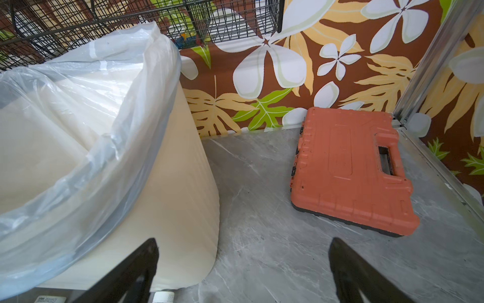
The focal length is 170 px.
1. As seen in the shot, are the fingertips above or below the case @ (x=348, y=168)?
Below.
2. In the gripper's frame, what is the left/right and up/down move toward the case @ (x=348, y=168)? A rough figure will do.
8 inches to the right, then 3 inches down.
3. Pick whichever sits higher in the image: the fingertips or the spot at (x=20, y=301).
The fingertips.
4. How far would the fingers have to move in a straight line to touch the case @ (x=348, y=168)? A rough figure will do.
12 inches.
